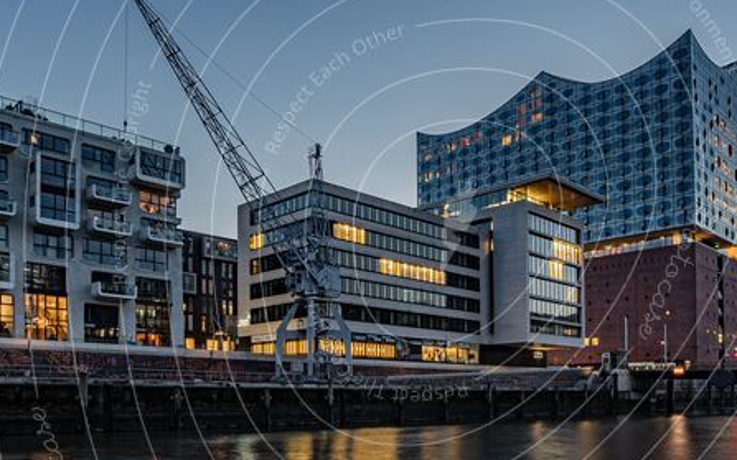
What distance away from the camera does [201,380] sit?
72.1m

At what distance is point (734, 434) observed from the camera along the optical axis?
224 feet

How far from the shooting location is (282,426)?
71778mm

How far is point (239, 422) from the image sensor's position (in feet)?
229

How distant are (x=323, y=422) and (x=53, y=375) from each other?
2403 cm

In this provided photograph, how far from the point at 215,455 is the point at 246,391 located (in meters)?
28.7

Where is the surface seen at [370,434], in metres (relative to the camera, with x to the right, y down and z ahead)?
(0.21, 16.97, 66.35)

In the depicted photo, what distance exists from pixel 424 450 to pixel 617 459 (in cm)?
1214

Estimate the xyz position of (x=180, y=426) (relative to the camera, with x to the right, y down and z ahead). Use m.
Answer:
(-14.85, 15.74, 65.64)

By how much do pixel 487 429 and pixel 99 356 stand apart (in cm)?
3859

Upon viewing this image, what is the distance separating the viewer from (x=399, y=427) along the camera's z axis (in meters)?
78.5

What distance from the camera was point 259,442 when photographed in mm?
55381

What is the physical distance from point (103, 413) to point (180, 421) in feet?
20.9

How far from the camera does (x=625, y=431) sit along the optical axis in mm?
74989

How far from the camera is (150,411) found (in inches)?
2550

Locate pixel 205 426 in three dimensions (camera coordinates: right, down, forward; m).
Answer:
(-13.38, 16.33, 67.90)

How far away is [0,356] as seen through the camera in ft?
239

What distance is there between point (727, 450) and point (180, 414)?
4159 centimetres
